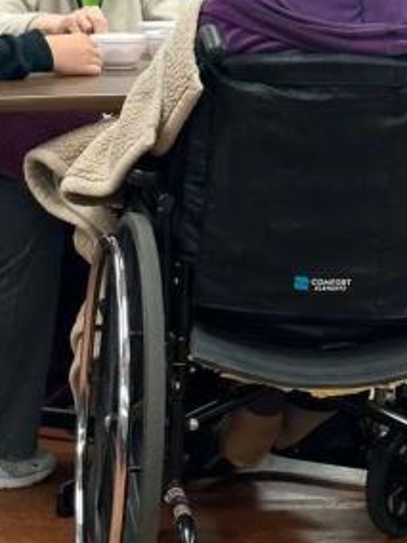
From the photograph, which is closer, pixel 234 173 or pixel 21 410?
pixel 234 173

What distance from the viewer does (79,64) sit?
2.54 metres

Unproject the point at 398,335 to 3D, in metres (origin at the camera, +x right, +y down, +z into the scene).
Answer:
(0.26, 0.09, 2.15)

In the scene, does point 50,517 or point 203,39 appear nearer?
point 203,39

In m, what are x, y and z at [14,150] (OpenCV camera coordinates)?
(-0.35, -0.23, 2.97)

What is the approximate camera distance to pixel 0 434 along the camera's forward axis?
269cm

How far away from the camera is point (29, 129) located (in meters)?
2.96

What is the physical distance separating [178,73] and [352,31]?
0.75ft

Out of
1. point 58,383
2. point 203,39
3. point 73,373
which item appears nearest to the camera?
point 203,39

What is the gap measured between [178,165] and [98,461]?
45cm

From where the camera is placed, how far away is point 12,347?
264 centimetres

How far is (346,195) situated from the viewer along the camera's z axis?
2037 mm

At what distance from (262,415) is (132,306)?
0.36 meters

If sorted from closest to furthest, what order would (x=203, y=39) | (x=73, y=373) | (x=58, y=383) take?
(x=203, y=39)
(x=73, y=373)
(x=58, y=383)

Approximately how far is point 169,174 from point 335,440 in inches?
29.9

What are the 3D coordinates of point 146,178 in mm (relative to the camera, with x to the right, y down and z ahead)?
(-76, -123, 2110)

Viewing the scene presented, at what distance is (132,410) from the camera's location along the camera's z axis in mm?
2089

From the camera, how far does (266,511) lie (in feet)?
8.69

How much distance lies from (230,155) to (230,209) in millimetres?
71

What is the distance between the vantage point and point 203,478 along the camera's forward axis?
2.73 meters

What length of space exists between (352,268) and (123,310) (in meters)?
0.31

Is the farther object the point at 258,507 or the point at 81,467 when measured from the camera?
the point at 258,507

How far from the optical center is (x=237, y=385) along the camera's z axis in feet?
7.48
